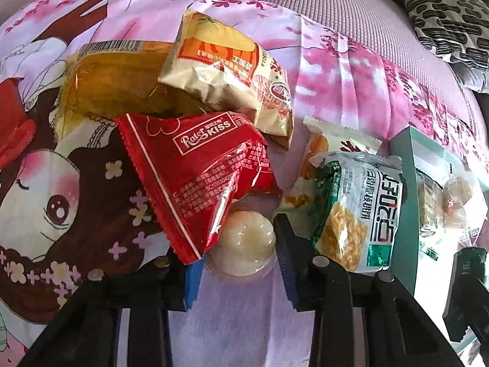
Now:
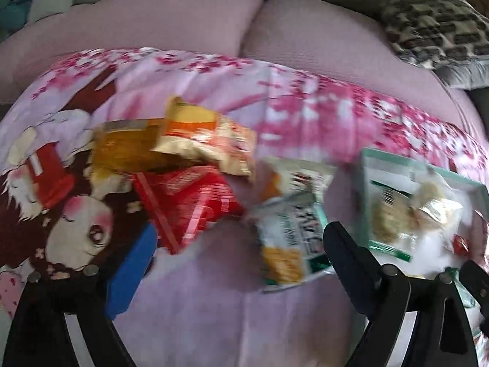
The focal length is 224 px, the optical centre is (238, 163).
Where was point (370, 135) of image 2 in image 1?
[404, 113]
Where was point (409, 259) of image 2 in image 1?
[436, 257]
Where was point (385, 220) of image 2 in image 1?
[427, 212]
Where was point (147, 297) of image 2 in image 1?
hidden
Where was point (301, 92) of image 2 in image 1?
[333, 49]
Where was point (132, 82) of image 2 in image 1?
[128, 7]
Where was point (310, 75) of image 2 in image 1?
[339, 34]
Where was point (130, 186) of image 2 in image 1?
[108, 138]
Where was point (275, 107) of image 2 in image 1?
[307, 58]
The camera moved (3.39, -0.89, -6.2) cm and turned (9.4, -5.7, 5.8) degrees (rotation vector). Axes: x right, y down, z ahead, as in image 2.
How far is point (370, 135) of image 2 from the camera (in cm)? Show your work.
In image 1: (404, 113)
Lens distortion: too large to triangulate
Depth: about 25.2 cm
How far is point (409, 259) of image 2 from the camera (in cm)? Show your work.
In image 1: (436, 257)
Lens distortion: too large to triangulate
Depth: about 15.9 cm
